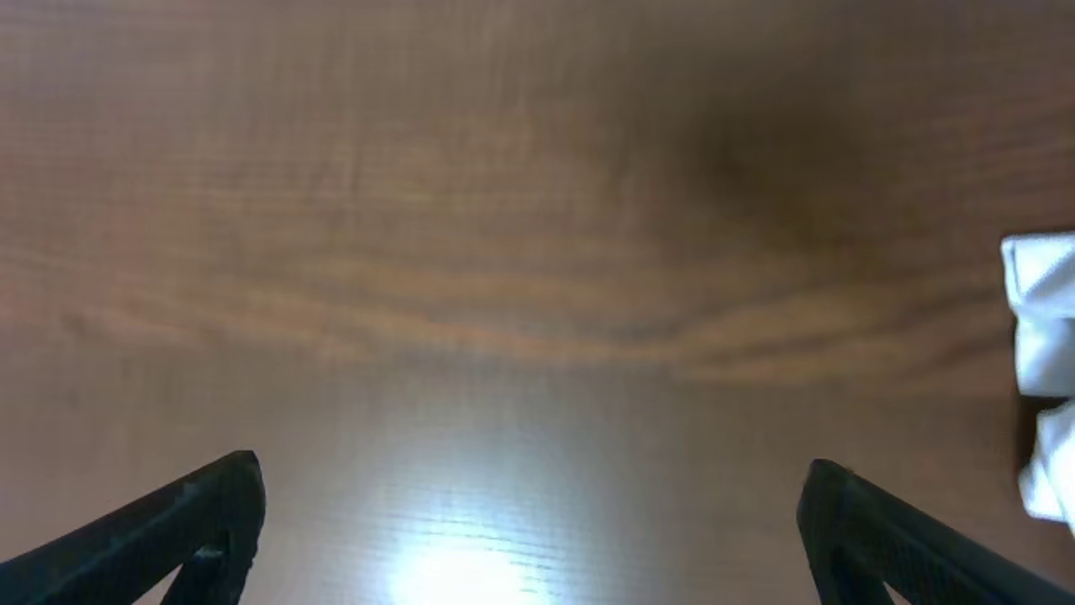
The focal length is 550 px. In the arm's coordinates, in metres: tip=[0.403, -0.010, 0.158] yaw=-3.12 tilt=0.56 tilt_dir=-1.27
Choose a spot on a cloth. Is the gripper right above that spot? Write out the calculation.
Cloth: at (1038, 254)
Spot straight below the gripper: (593, 413)
Error right in the image ≈ 0.187 m
Error up in the image ≈ 0.071 m
Image right, in the arm's axes = (cos(yaw), sin(yaw)) = (cos(-3.12), sin(-3.12)) = (-1.000, -0.022)
Image up, in the arm's axes = (-sin(yaw), cos(yaw)) = (0.022, -1.000)
Move = error right · image right + error up · image up = 0.187 · (-1.000, -0.022) + 0.071 · (0.022, -1.000) = (-0.185, -0.075) m
Goal = tip + move = (0.403, -0.010) + (-0.185, -0.075) = (0.218, -0.085) m
Distance to move = √((-0.185)² + (-0.075)²) = 0.200 m
Lined up (within 0.02 m)? 0.200 ≥ 0.02, so no
